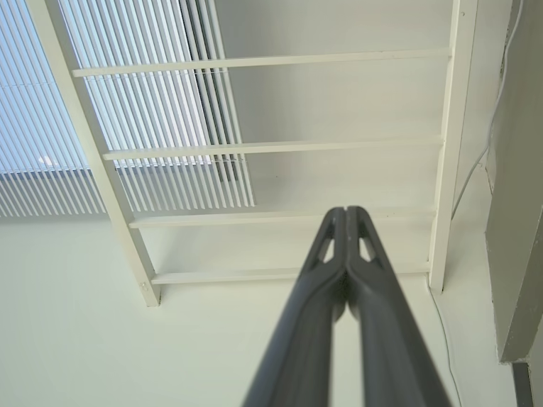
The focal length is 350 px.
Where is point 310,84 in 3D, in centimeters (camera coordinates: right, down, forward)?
(11.1, -34.2, 98.1)

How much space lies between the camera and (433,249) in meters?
0.898

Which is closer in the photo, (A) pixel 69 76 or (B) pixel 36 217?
(A) pixel 69 76

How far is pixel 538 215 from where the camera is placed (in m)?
0.652

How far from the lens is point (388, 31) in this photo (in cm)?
87.1

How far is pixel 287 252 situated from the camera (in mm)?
1071

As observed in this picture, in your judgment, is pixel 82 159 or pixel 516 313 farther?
pixel 82 159

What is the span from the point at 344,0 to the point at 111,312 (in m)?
1.123

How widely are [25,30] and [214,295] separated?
0.884 metres

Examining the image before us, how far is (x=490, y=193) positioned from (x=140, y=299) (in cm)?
112.4

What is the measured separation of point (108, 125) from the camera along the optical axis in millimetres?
939

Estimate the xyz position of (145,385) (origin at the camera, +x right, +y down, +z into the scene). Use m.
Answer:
(-0.347, 0.510, 1.055)

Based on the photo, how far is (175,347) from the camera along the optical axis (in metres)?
1.072

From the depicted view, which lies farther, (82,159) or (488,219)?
(82,159)

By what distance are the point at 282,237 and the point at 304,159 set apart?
0.824 feet

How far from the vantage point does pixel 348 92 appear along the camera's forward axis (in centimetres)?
97.0

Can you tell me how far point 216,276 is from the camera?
1078mm

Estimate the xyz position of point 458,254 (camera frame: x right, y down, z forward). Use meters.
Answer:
(0.557, 0.155, 0.964)

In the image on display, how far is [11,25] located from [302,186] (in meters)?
0.901

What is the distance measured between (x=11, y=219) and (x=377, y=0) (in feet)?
4.563

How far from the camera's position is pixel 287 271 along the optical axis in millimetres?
1019
